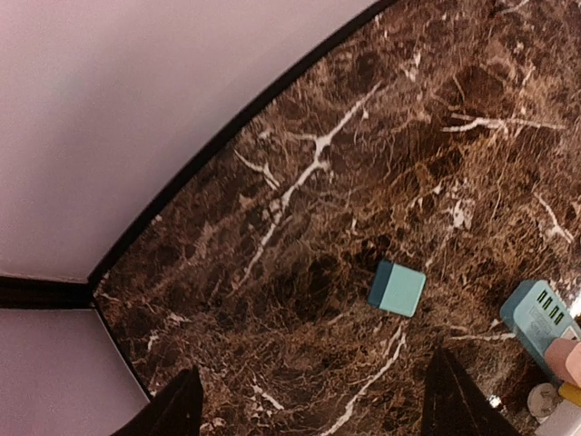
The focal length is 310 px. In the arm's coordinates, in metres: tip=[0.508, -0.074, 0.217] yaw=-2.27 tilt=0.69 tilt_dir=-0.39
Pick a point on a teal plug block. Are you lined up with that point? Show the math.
Teal plug block: pixel (398, 285)
Going straight down, the gripper lands at: (342, 322)
Error right in the picture: about 0.052 m
Error up in the picture: about 0.033 m
Picture right, in the arm's axes = (cos(yaw), sin(yaw)) = (cos(-2.27), sin(-2.27)) = (-0.644, -0.765)
Picture up, in the arm's axes = (-sin(yaw), cos(yaw)) = (0.765, -0.644)
Move = error right * picture right + error up * picture up = 0.052 * (-0.644, -0.765) + 0.033 * (0.765, -0.644) = (-0.008, -0.061) m
Goal = tip + move = (0.508, -0.074) + (-0.008, -0.061) = (0.500, -0.135) m
Distance to move = sqrt((-0.008)^2 + (-0.061)^2) = 0.062 m
Lined up (within 0.02 m)? 0.062 >= 0.02, so no
